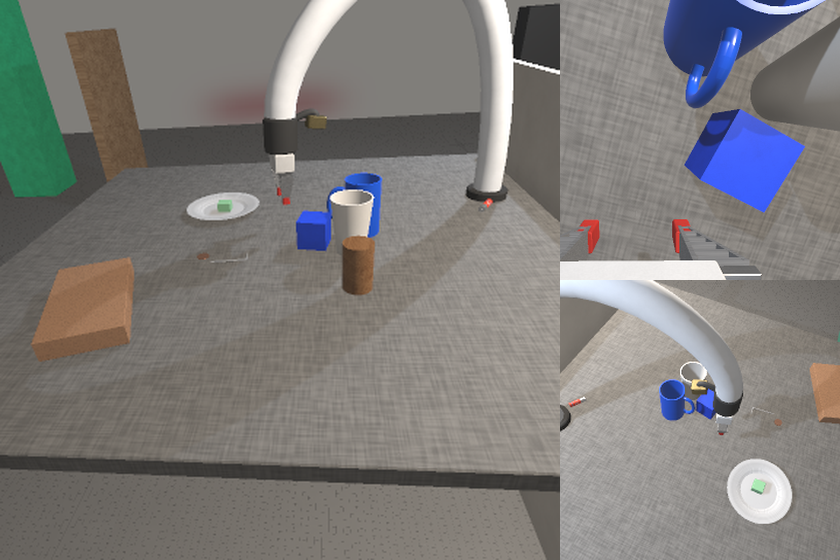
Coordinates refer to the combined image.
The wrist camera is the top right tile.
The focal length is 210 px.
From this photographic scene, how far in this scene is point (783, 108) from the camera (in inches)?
7.05

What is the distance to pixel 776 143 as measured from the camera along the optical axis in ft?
0.56

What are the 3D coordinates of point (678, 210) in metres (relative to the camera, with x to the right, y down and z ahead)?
(-0.023, 0.075, 0.214)

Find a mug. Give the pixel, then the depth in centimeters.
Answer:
(737,15), 10.5 centimeters

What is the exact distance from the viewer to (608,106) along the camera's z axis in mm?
188

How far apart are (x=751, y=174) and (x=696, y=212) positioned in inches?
3.30

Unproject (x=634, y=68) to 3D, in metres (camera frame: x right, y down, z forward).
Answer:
(-0.062, -0.066, 0.193)

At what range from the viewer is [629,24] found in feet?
0.62

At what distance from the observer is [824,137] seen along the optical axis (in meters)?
0.25

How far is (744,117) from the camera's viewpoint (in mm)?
163

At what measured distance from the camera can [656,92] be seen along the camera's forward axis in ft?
0.66

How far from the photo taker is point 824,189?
25.8 centimetres

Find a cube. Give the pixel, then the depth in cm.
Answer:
(743, 157), 16.5 cm

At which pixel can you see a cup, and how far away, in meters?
(830, 70), 0.128 meters
